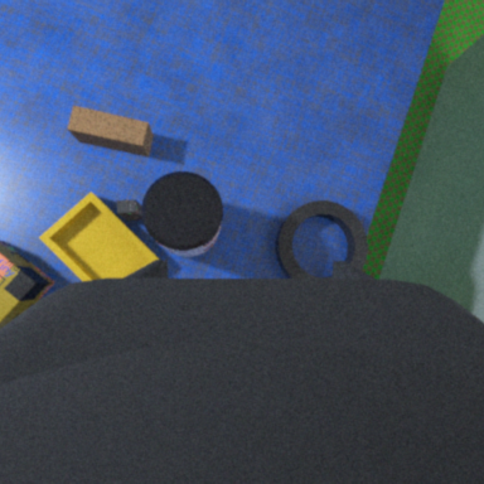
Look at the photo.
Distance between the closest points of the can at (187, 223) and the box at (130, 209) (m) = 0.015
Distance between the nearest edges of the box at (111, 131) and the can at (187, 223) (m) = 0.058
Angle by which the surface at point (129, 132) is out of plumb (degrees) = 90
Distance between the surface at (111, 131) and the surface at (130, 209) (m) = 0.091
